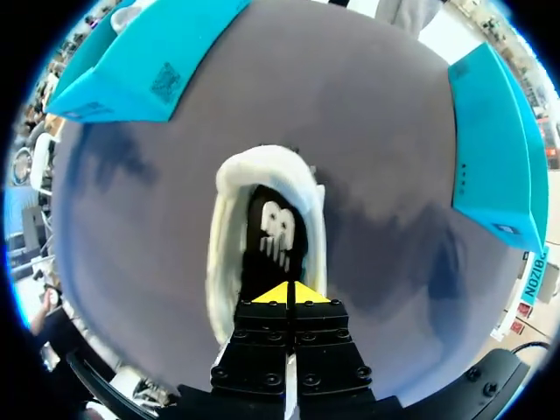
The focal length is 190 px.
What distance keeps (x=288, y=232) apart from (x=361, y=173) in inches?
4.23

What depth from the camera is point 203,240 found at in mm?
193

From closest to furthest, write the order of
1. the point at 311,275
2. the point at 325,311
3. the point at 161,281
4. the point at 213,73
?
1. the point at 325,311
2. the point at 311,275
3. the point at 213,73
4. the point at 161,281

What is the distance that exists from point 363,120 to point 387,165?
2.39 inches

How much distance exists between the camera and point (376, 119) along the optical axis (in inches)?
7.31

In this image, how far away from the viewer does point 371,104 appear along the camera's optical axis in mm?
184

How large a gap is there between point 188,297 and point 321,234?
20.7 centimetres

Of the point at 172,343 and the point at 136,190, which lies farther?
the point at 172,343

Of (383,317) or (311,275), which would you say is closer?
(311,275)

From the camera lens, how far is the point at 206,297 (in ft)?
0.657

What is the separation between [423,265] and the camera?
0.672ft

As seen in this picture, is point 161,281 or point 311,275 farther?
point 161,281

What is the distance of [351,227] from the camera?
196 mm

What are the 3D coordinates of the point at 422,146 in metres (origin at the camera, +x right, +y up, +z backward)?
(0.174, 0.092, -0.190)

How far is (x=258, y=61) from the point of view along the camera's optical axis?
174 mm

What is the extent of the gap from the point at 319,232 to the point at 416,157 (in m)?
0.190

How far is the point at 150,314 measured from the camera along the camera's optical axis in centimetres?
20.2

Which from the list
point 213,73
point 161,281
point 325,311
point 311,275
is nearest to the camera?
point 325,311

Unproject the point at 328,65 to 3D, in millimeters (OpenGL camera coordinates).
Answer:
(47, 195, -177)

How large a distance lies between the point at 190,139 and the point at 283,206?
14.3 centimetres

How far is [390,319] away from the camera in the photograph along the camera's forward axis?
0.694ft

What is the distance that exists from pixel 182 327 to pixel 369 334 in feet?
0.923

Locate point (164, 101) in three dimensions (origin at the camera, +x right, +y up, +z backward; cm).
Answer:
(-15.1, 13.5, -14.7)
